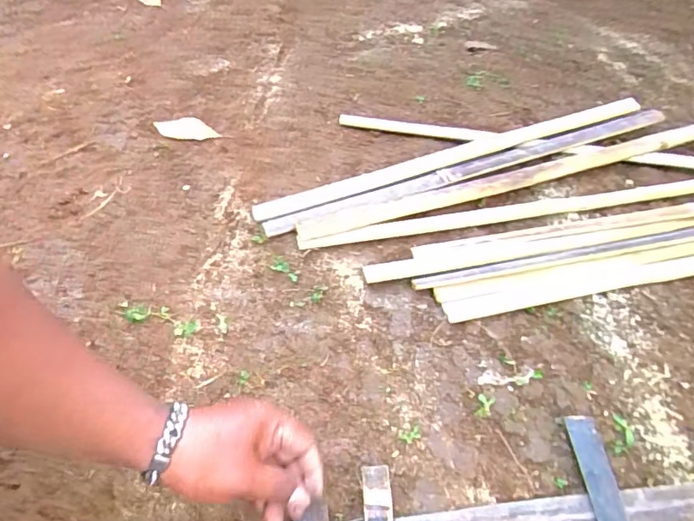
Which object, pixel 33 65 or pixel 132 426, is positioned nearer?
pixel 132 426

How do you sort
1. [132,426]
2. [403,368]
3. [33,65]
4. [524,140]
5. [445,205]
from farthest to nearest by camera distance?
1. [33,65]
2. [524,140]
3. [445,205]
4. [403,368]
5. [132,426]

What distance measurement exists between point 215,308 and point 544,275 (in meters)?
0.40

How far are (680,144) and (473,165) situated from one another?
32.4 cm

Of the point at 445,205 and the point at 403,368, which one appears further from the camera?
the point at 445,205

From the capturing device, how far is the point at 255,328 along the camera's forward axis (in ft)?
1.95

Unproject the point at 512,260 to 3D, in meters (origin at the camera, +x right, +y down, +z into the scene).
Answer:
(0.203, -0.001, 0.626)

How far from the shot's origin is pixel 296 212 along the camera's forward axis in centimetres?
70.4

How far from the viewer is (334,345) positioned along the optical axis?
565 mm

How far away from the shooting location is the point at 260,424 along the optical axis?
1.248 feet

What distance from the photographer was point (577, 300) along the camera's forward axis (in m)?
0.59

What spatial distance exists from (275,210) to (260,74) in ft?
1.31

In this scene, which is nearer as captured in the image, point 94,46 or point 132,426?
point 132,426

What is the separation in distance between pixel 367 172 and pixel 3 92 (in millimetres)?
716

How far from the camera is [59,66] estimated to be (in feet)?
3.37

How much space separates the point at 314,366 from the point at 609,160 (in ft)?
1.77

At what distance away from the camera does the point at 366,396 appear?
1.720 ft

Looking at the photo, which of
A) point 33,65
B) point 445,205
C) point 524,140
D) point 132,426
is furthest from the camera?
point 33,65

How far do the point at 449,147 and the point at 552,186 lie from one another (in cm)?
16.5

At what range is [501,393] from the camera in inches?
20.47

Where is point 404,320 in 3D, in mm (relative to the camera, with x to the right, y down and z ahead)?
(66, 68, 586)

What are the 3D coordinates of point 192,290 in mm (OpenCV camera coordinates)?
(-192, 38, 633)

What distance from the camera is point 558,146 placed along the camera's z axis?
0.77 metres
